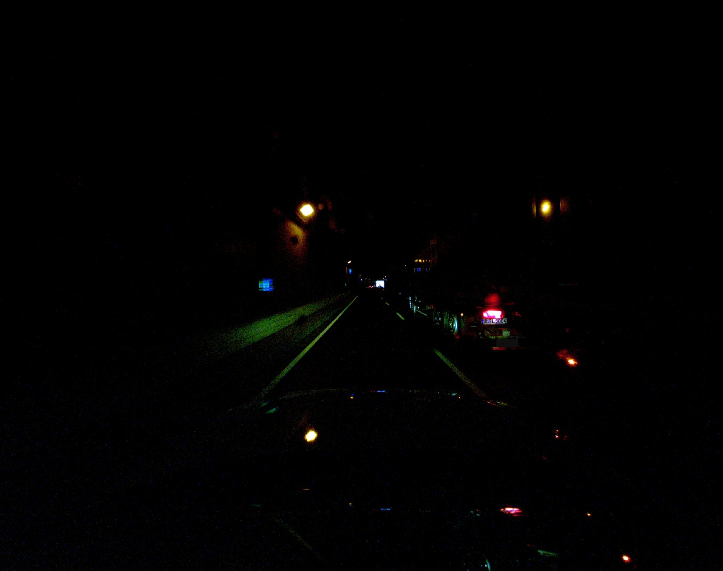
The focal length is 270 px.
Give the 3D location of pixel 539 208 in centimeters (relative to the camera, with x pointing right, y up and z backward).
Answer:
(215, 92, -335)

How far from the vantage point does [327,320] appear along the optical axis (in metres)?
12.0

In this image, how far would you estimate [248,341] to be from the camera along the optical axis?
6.07m

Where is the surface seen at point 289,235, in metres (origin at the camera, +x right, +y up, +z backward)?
(-2.61, 1.61, -9.15)

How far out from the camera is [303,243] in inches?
444

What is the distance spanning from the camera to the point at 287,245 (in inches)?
352

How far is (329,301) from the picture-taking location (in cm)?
1868

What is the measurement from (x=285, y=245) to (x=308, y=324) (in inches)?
113

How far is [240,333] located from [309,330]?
327 centimetres

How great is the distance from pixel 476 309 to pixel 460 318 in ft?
3.01

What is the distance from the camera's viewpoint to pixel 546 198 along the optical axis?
3236 millimetres

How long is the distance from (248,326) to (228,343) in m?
0.85

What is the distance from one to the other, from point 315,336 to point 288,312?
1.47 m

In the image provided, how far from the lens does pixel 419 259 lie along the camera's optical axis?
1105cm

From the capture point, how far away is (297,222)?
10.2 m

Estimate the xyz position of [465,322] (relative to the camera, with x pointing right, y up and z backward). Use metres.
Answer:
(2.38, -0.91, -6.51)

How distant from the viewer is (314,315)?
12346 millimetres

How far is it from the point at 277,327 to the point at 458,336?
5.09 metres
